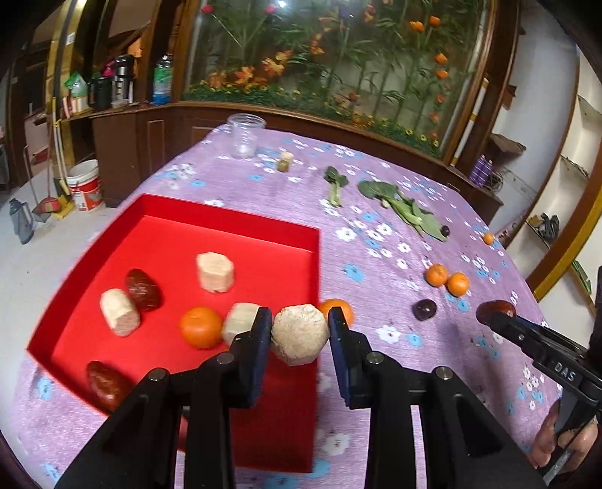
Can you tell how much farther the camera is from the surface at (161,159) than from the surface at (106,280)? Answer in m. Format: JSON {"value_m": 1.034}
How much farther from the camera is the surface at (471,224) than the surface at (180,216)? Answer in m. Format: JSON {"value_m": 0.276}
Which of these two is further from the camera: the surface at (238,439), the surface at (335,384)? Format: JSON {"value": "surface at (335,384)"}
